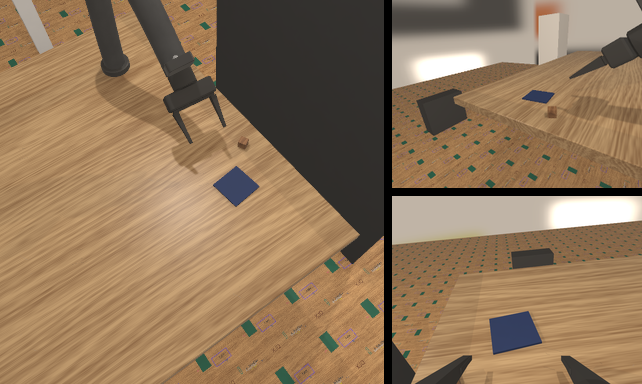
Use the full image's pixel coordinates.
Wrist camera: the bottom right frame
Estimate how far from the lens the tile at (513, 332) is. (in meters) 0.299 m
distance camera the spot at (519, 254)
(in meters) 1.867 m
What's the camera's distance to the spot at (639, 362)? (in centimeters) 23.8 cm
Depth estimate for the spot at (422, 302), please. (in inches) 77.4 in
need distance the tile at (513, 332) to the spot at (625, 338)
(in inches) 7.6 in
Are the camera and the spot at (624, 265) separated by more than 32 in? No
